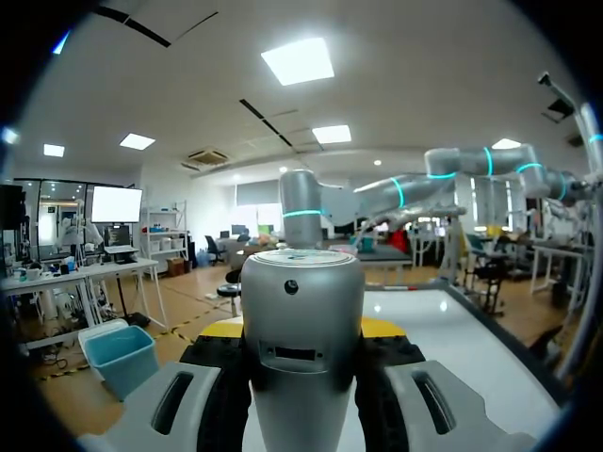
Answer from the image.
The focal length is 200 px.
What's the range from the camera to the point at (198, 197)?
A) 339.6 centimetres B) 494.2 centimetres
B
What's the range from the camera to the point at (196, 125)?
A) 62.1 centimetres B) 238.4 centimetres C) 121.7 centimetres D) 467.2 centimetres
B
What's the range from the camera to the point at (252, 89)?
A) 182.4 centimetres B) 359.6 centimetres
A
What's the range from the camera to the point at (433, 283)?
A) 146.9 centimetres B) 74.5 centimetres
B
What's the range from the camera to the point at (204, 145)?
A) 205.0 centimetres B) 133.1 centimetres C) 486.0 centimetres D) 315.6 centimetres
D
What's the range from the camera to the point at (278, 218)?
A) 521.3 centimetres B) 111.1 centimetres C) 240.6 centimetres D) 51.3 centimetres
A
